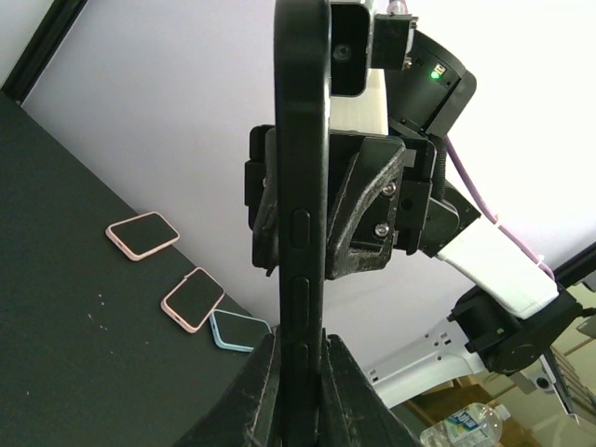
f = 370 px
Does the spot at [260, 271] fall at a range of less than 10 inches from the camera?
no
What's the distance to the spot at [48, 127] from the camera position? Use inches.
about 29.4 inches
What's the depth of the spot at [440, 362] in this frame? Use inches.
about 17.5 inches
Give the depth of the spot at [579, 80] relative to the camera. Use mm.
about 622 millimetres
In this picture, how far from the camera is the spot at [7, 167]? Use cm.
about 55.1 centimetres
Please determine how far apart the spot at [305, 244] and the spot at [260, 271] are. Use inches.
about 29.4 inches
